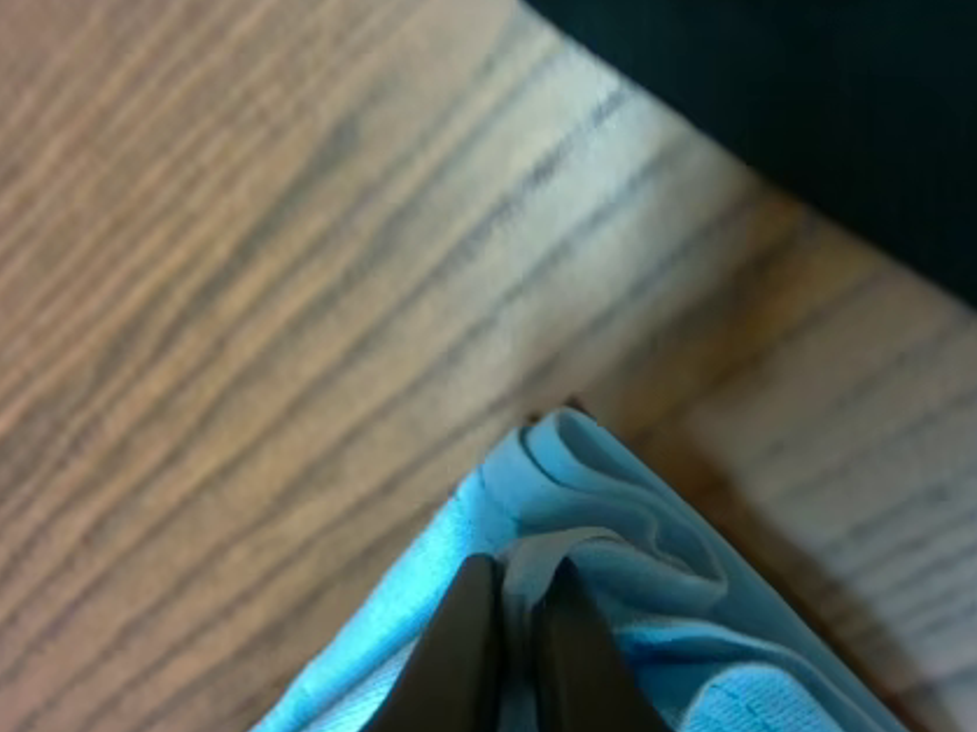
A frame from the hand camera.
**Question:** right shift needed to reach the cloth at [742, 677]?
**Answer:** yes

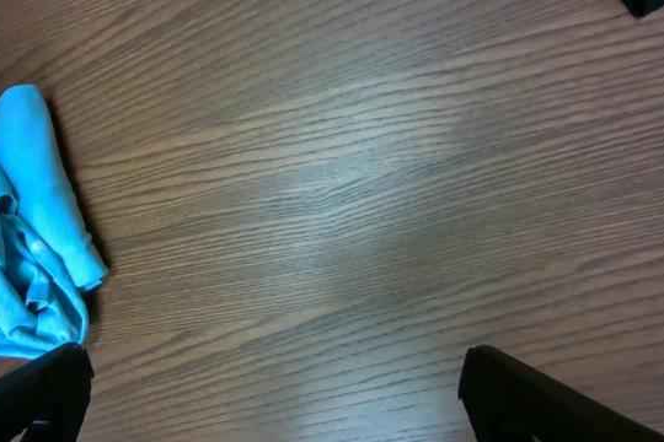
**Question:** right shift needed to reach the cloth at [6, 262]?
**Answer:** no

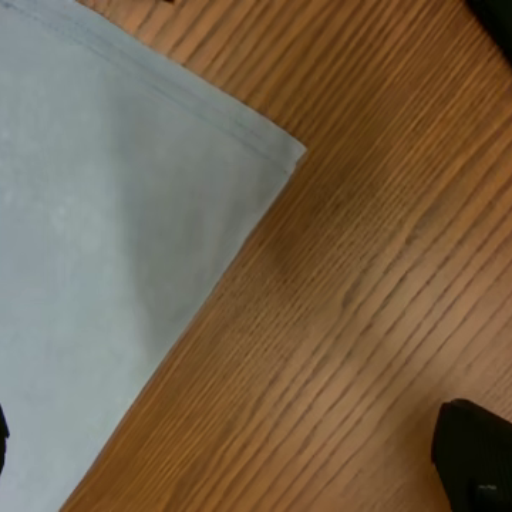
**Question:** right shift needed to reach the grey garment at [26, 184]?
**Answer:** no

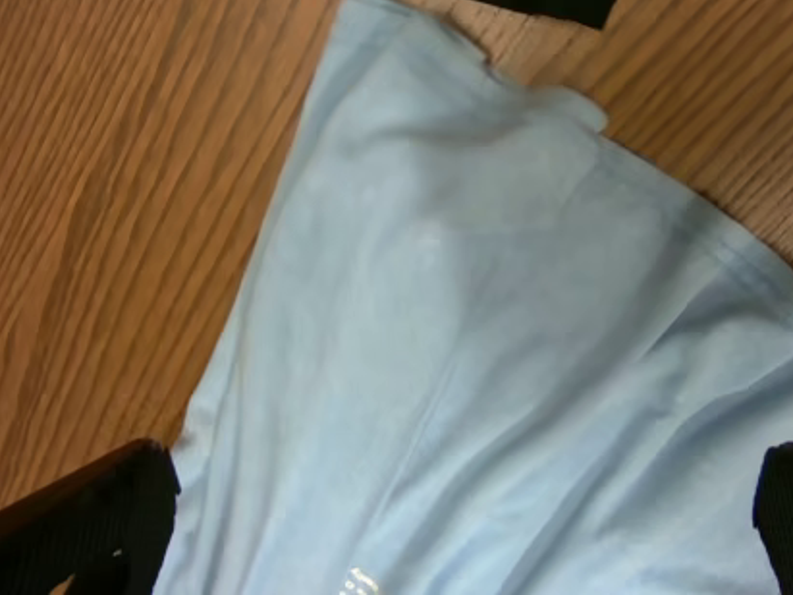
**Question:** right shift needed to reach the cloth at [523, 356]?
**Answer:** yes

